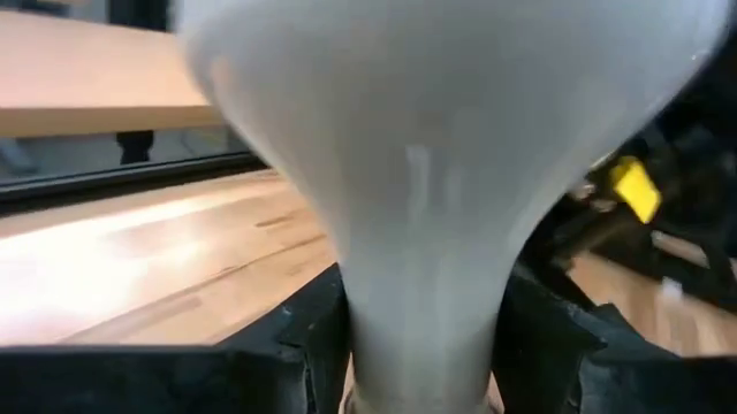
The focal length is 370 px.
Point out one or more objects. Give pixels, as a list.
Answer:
- frosted white lightbulb (438,137)

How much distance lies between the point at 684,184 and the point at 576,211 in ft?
0.19

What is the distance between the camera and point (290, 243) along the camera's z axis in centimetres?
29.6

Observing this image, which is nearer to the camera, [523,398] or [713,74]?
[523,398]

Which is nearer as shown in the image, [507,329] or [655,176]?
[507,329]

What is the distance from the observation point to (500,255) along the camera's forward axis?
0.216 feet

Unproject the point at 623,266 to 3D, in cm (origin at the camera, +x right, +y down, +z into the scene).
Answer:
(26.8, 6.0, 39.3)

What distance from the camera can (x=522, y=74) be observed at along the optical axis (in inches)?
1.79

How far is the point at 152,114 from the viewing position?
37.2cm

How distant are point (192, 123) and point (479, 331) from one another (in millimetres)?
416

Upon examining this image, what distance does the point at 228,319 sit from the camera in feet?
0.68

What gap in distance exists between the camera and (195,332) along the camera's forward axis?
0.633ft

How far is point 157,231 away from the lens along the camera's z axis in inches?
10.11

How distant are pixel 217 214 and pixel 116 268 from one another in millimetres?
94

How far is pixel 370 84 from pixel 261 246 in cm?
25.1

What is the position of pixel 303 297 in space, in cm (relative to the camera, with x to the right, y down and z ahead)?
(-1.4, 1.8, 7.8)

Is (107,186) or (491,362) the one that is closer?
(491,362)

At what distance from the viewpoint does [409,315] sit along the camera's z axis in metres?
0.07
